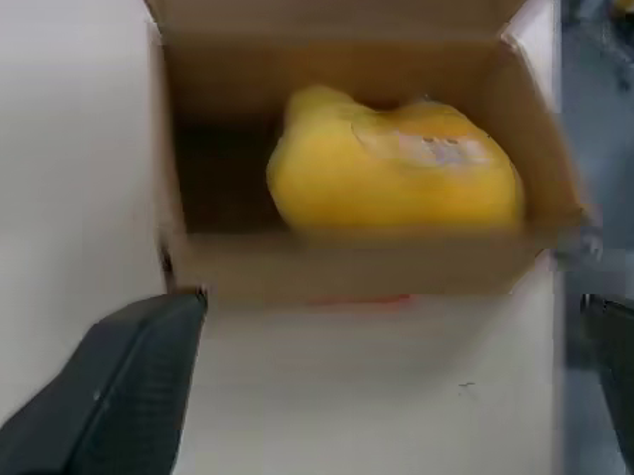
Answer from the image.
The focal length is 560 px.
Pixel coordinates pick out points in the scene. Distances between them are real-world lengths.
point-to-point distance the spot at pixel (170,402)–the spot at pixel (160,455) - 0.3 in.
the spot at pixel (623,380) camera range - 3.4 in.
distance from camera to the spot at pixel (160,455) - 3.1 in.
